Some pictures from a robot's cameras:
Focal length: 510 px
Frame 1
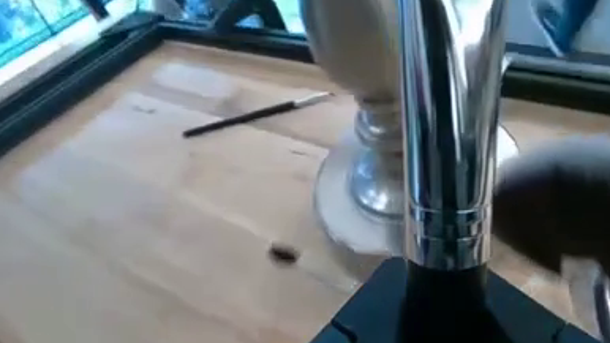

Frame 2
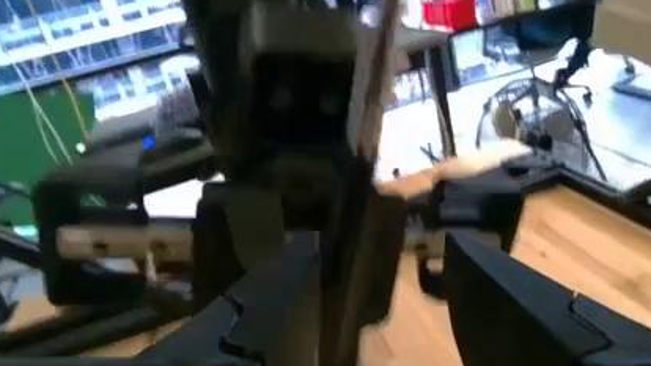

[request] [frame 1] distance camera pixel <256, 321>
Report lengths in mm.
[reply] About 300 millimetres.
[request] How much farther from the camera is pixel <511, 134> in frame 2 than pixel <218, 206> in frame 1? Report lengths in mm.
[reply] 1601 millimetres.
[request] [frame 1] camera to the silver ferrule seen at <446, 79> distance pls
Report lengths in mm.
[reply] About 70 millimetres.
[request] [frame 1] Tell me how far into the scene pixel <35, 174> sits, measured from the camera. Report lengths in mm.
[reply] About 518 millimetres.
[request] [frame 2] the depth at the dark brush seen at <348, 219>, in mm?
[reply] About 175 millimetres.
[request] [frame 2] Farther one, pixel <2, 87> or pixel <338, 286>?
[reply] Pixel <2, 87>.
